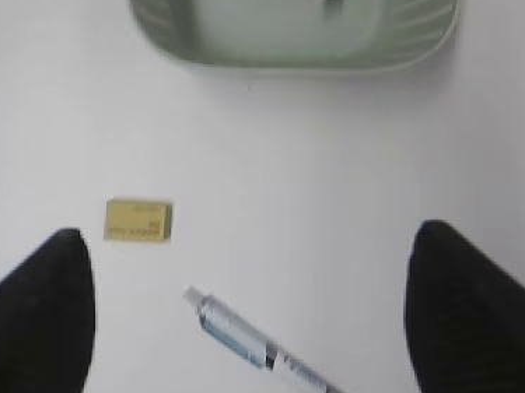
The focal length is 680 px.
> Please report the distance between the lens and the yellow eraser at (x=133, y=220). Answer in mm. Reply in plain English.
From the viewpoint of this photo, the yellow eraser at (x=133, y=220) is 367 millimetres away.
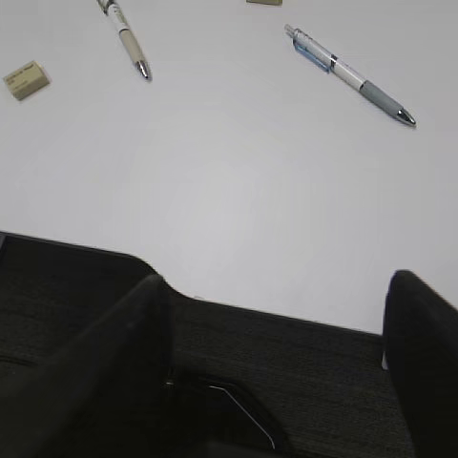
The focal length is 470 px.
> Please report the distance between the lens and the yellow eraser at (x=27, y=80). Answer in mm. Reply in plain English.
From the viewpoint of this photo, the yellow eraser at (x=27, y=80) is 415 millimetres away.
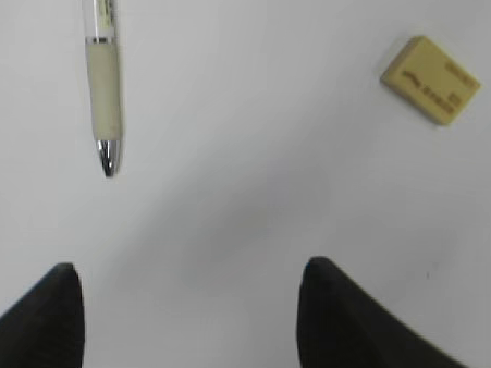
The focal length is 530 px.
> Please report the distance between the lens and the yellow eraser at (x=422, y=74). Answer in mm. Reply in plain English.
From the viewpoint of this photo, the yellow eraser at (x=422, y=74) is 209 millimetres away.
